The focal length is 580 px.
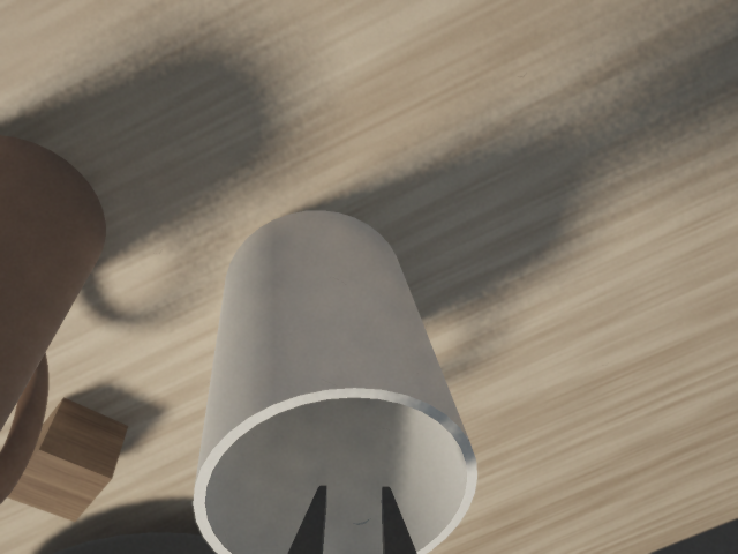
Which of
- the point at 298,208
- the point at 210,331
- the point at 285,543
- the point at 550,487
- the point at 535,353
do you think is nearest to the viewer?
the point at 285,543

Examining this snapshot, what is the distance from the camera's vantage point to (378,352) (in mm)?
157

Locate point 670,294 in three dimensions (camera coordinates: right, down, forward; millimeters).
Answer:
(149, 9, 286)

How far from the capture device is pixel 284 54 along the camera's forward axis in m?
0.206

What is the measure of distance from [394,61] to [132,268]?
0.134 meters

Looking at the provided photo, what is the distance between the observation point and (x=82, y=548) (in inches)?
11.44

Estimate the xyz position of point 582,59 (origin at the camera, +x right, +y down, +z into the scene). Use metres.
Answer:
(0.082, -0.084, 0.222)

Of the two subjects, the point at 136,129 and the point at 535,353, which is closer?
the point at 136,129

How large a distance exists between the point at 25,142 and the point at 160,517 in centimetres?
20.7

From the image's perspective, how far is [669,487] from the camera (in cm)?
36.2

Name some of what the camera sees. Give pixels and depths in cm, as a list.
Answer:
- mug (317, 343): 15.7 cm
- cube (70, 461): 24.3 cm

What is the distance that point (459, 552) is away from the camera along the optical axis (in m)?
0.364

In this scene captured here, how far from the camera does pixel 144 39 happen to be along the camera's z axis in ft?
0.649

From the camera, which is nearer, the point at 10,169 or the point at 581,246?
the point at 10,169

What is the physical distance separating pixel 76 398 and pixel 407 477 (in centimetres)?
16.3

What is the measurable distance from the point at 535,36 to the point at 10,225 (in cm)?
18.8

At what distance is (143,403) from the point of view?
0.895 ft

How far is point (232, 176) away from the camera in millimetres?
225
